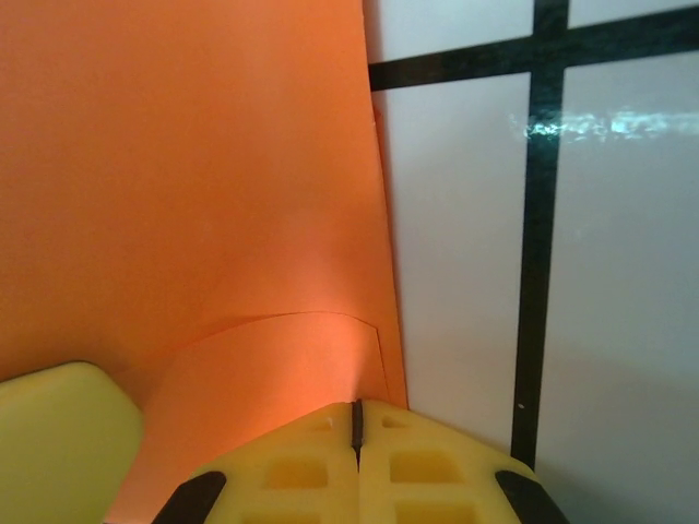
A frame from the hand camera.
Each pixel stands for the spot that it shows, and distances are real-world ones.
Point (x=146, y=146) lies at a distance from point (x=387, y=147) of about 3.8 centimeters.
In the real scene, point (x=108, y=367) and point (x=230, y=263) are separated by 2.8 centimeters, point to point.
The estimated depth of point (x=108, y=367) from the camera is 7.6 centimeters.
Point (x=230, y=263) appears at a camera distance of 7.9 centimeters.
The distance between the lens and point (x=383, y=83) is 6.6 centimeters.
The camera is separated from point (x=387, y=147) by 6.9 centimeters.
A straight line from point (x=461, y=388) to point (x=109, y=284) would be 6.2 centimeters long.
